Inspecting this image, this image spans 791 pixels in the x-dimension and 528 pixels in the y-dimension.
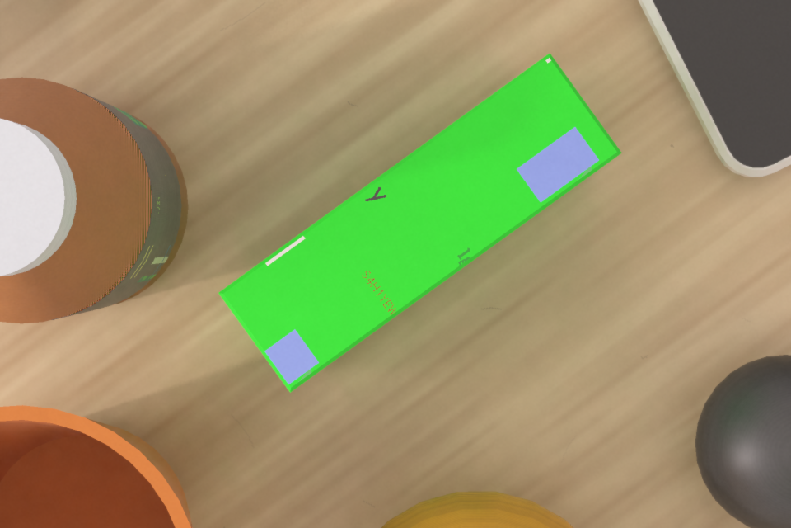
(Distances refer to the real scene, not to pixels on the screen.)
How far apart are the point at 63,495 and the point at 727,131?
18.4cm

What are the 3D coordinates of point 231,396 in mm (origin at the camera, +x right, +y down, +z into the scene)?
(-40, 33, 473)

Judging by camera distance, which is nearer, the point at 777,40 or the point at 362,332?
the point at 362,332

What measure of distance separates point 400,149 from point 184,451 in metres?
0.09

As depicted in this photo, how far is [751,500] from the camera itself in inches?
17.21

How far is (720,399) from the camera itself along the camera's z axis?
0.45m

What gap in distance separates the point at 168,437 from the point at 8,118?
0.12 m

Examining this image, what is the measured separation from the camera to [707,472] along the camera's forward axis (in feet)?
1.46

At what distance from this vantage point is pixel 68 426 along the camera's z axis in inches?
15.47

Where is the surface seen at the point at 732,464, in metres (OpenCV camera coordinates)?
(0.077, 0.046, 0.437)

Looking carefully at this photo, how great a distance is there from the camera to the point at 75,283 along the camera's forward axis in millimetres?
385

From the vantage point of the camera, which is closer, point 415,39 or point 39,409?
point 39,409

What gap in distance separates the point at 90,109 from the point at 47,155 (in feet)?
0.11

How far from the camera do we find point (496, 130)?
0.40 meters

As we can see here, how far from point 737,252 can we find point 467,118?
10.3 centimetres

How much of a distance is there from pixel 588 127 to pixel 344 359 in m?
0.10

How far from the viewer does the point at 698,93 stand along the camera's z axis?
0.46 meters

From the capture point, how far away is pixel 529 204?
1.316 feet

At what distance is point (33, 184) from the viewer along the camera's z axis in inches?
14.09

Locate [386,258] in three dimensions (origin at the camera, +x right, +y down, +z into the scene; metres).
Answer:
(-0.002, -0.001, 0.401)

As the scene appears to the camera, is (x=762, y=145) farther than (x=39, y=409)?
Yes
